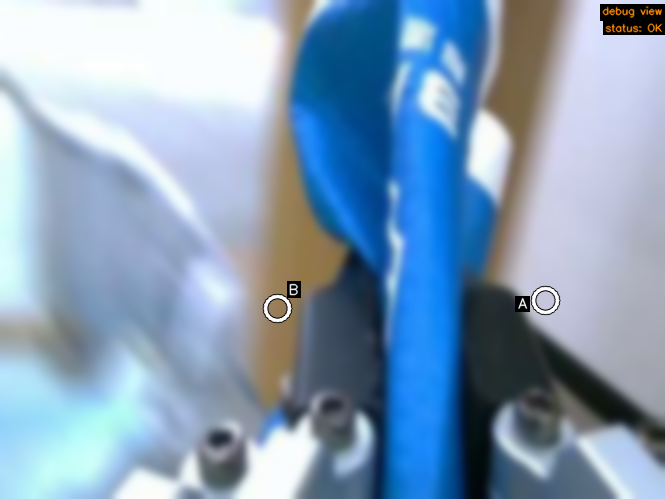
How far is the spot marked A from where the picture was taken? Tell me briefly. Roughly 41.0 in.
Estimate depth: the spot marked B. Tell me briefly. 24.3 in or so.
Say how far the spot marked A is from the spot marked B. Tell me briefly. Estimated: 24.6 in.
